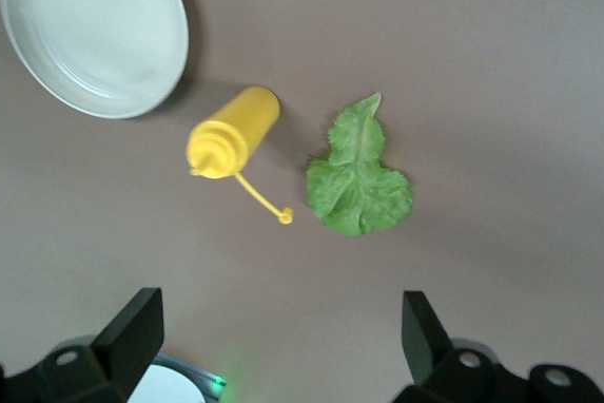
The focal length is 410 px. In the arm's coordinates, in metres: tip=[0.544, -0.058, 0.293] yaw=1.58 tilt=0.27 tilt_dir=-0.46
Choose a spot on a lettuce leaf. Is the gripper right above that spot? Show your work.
Lettuce leaf: at (357, 173)
Spot straight below the gripper: (335, 110)
Offset right in the image ≈ 0.026 m
Offset up in the image ≈ -0.066 m
Image right, in the arm's axes = (cos(yaw), sin(yaw)) = (cos(1.58), sin(1.58)) = (-0.009, 1.000)
Image up, in the arm's axes = (-sin(yaw), cos(yaw)) = (-1.000, -0.009)
Move = offset right × image right + offset up × image up = 0.026 × (-0.009, 1.000) + (-0.066) × (-1.000, -0.009) = (0.066, 0.027) m
Target = tip + move = (0.544, -0.058) + (0.066, 0.027) = (0.610, -0.031) m
Length of the move = √(0.066² + 0.027²) = 0.071 m
Lined up (within 0.02 m)? 0.071 ≥ 0.02, so no
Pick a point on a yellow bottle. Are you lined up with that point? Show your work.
Yellow bottle: at (232, 132)
Spot straight below the gripper: (335, 110)
Offset right in the image ≈ -0.071 m
Offset up in the image ≈ 0.016 m, after correcting for the viewing angle (in raw pixels, the point is below the landing spot)
Image right, in the arm's axes = (cos(yaw), sin(yaw)) = (cos(1.58), sin(1.58)) = (-0.009, 1.000)
Image up, in the arm's axes = (-sin(yaw), cos(yaw)) = (-1.000, -0.009)
Move = offset right × image right + offset up × image up = -0.071 × (-0.009, 1.000) + 0.016 × (-1.000, -0.009) = (-0.015, -0.071) m
Target = tip + move = (0.544, -0.058) + (-0.015, -0.071) = (0.529, -0.129) m
Length of the move = √((-0.015)² + (-0.071)²) = 0.073 m
Lined up (within 0.02 m)? 0.073 ≥ 0.02, so no
